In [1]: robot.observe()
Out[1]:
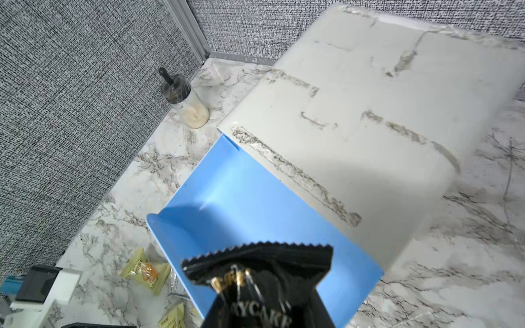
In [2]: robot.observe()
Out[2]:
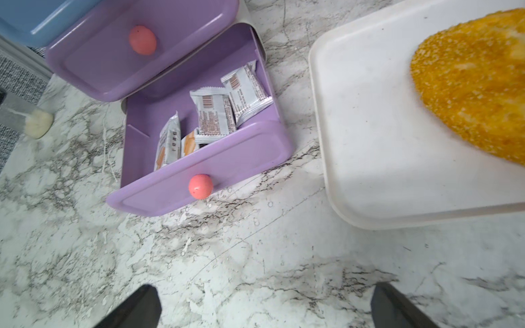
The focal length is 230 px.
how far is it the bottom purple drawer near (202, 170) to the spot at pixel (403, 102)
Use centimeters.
20.1cm
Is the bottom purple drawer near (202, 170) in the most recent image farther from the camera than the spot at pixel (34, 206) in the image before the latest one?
no
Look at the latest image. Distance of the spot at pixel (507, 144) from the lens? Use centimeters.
14.6cm
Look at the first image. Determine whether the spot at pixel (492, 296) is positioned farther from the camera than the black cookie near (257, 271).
yes
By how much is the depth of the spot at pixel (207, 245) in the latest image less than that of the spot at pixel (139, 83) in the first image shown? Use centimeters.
38.6cm
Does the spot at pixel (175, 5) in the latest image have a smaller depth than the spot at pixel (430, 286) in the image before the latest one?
yes
